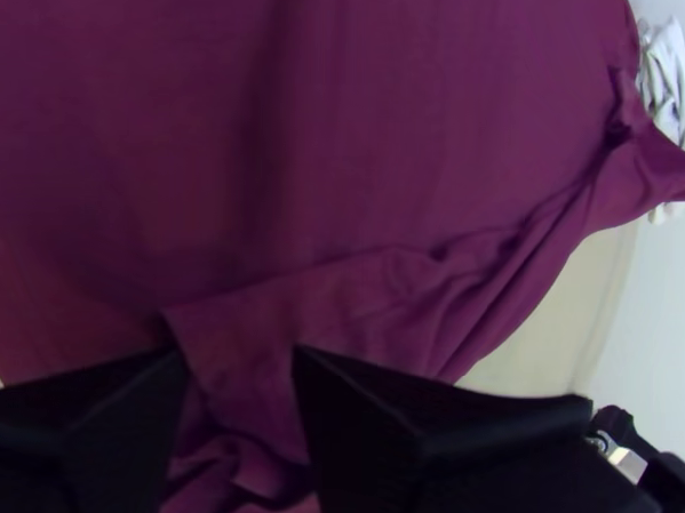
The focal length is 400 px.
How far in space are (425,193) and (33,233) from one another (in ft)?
0.445

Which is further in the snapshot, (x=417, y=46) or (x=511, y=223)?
(x=511, y=223)

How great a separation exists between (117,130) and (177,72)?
2.2 centimetres

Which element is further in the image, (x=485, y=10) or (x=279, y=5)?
(x=485, y=10)

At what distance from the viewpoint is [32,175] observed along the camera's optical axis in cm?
7.1

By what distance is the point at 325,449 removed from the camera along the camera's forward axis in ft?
0.274

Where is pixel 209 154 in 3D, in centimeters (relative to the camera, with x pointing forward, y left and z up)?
(10.0, 3.5, 2.8)

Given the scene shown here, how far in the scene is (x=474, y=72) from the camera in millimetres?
158

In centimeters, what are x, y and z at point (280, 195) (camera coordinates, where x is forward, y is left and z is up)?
(11.4, 1.8, 1.8)

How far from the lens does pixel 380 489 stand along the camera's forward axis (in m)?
0.057

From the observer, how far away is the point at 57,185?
7.6 centimetres

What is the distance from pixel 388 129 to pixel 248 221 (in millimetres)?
61

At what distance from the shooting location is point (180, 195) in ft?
0.323

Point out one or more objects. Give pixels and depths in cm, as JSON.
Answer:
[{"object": "shirt", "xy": [359, 303], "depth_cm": 14.1}]

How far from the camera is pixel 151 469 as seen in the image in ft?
0.234

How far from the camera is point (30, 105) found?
0.215 ft

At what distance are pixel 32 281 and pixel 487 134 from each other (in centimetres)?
18.7

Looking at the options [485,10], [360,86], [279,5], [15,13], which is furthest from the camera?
[485,10]
